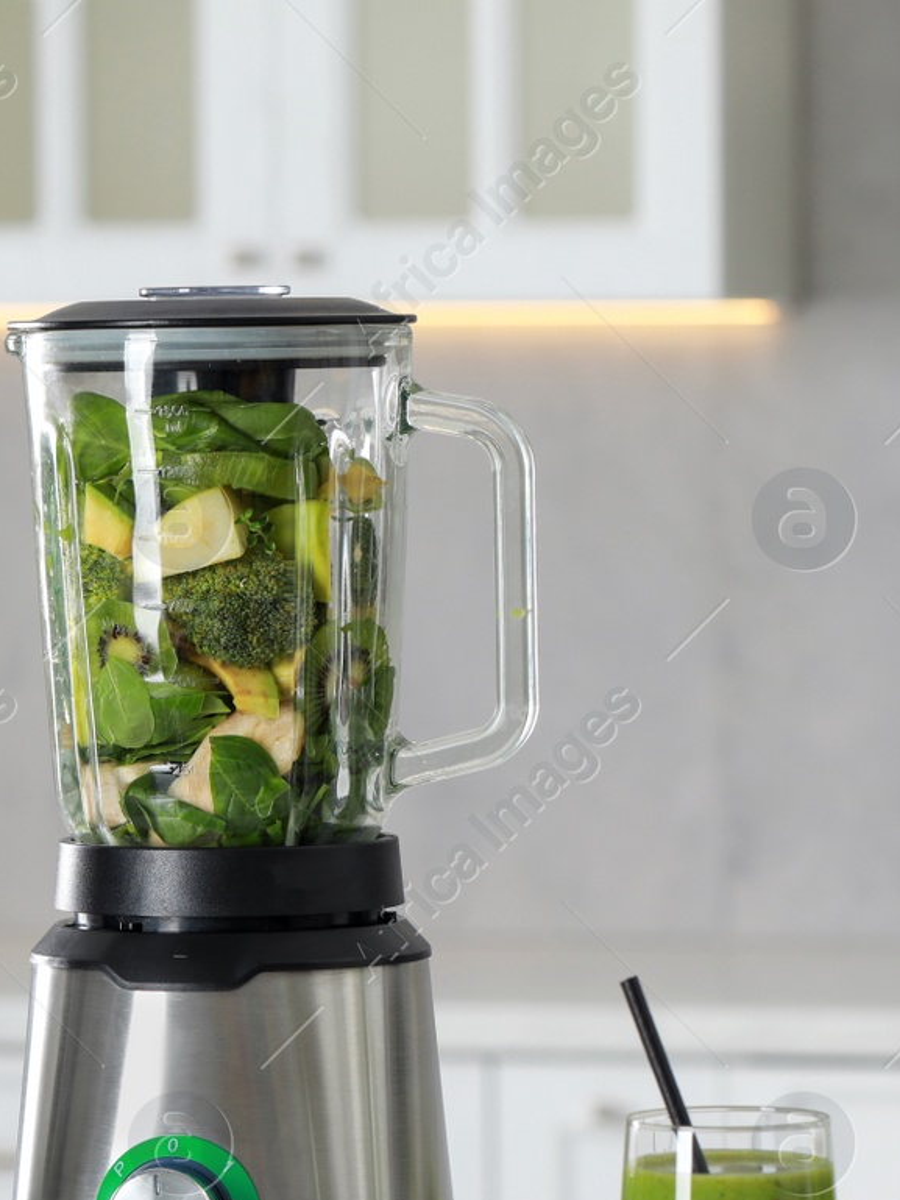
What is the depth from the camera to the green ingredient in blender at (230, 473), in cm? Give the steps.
Opposite edges: (157, 458), (322, 479)
Actual size across the line of sight ≈ 5.6 cm
Apparent size = √((322 - 157)² + (479 - 458)²) = 166 px
Focal length ≈ 6570 px
Depth = focal length × actual size / apparent size = 6570 × 5.6 / 166 = 221.6 cm
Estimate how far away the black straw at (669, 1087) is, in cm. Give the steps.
Opposite edges: (627, 977), (700, 1174)
Actual size across the line of sight ≈ 6.7 cm
Apparent size = √((700 - 627)² + (1174 - 977)²) = 210 px
Depth = focal length × actual size / apparent size = 6570 × 6.7 / 210 = 209.6 cm
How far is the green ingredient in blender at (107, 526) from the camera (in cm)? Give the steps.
Opposite edges: (85, 484), (128, 559)
Actual size across the line of sight ≈ 3.0 cm
Apparent size = √((128 - 85)² + (559 - 484)²) = 86 px
Depth = focal length × actual size / apparent size = 6570 × 3.0 / 86 = 229.2 cm
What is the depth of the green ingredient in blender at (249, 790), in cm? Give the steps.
Opposite edges: (245, 736), (245, 844)
Actual size across the line of sight ≈ 3.7 cm
Apparent size = 844 - 736 = 108 px
Depth = focal length × actual size / apparent size = 6570 × 3.7 / 108 = 225.1 cm
